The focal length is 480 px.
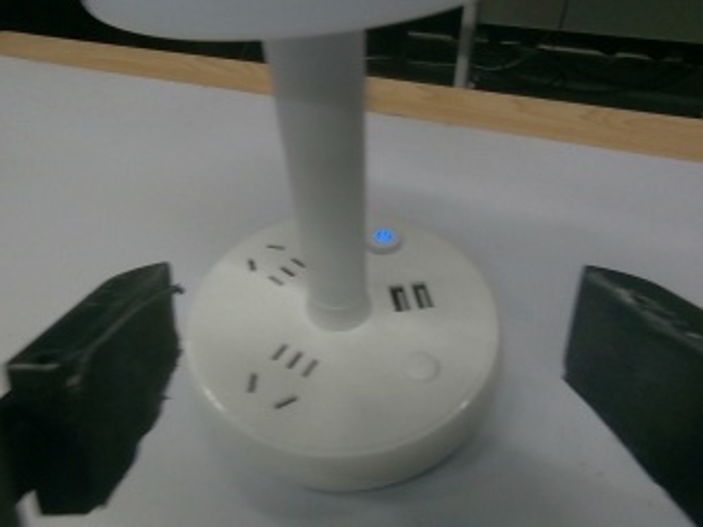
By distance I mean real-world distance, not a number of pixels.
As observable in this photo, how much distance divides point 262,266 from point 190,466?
0.259 feet

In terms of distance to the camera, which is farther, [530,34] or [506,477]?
[530,34]

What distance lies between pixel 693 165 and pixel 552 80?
1510 mm

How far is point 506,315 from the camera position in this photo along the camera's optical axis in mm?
214

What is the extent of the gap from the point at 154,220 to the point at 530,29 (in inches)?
62.67

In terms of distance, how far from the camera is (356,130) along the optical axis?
122mm

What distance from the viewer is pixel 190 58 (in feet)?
1.560

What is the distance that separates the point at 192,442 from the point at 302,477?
0.049m

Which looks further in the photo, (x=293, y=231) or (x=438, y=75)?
(x=438, y=75)

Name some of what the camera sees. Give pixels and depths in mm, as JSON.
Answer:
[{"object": "stem", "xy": [324, 174], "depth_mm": 127}, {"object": "small blue light", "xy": [385, 236], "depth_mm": 203}]

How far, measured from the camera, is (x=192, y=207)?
0.272m

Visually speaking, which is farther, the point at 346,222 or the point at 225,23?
the point at 346,222

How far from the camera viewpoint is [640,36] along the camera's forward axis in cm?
137.4

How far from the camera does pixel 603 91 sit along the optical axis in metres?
1.569

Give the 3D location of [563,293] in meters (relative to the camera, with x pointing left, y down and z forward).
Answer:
(-0.096, 0.013, 0.223)

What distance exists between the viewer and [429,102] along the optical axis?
0.386m

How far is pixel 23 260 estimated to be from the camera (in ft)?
0.796

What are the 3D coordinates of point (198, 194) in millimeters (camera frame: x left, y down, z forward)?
(92, -42, 281)
